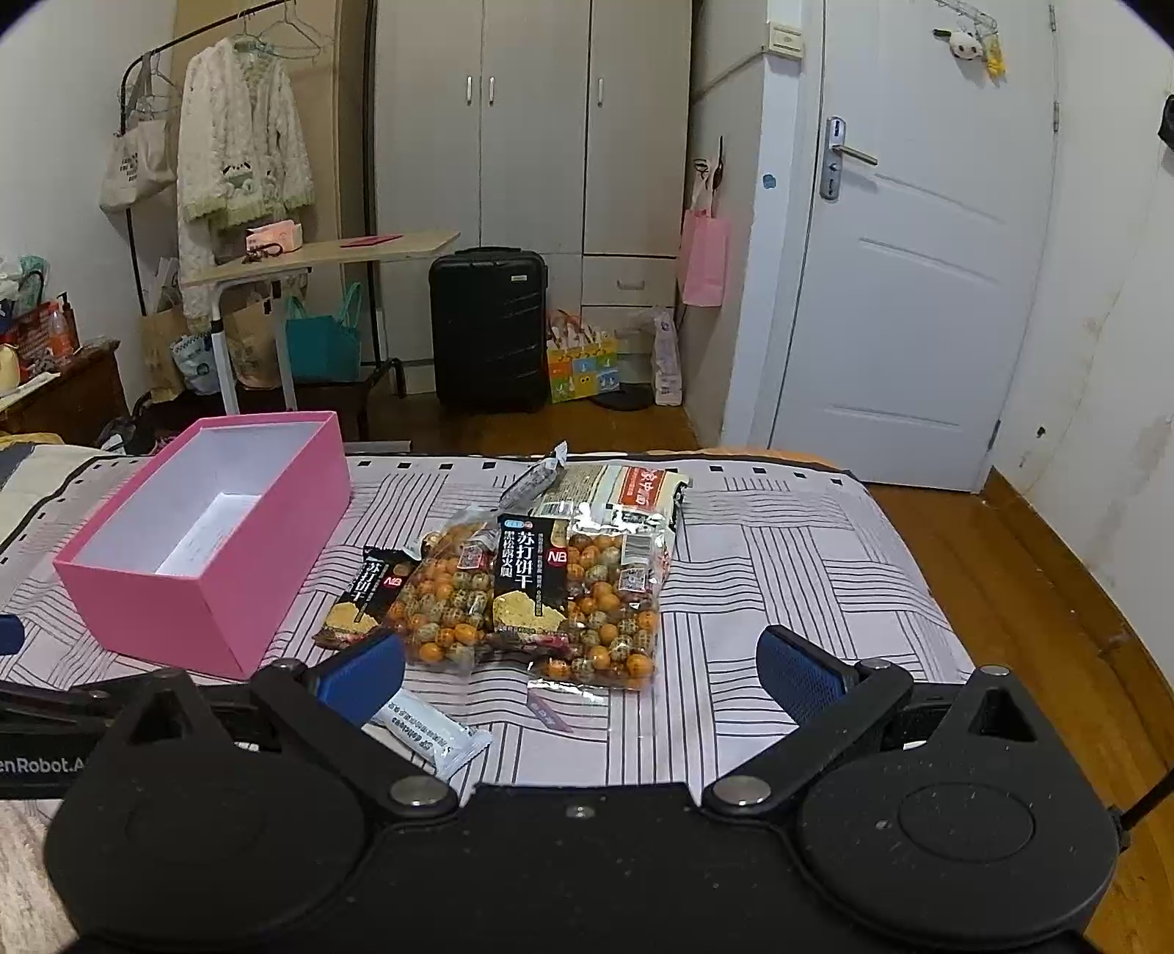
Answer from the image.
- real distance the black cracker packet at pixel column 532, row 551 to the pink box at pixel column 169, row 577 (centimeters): 28.2
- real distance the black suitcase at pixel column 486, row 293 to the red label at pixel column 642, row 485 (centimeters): 125.4
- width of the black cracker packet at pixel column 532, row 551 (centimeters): 5.5
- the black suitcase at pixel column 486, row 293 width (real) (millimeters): 358
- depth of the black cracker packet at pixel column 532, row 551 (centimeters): 42.6
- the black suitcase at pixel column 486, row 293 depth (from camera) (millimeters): 1563
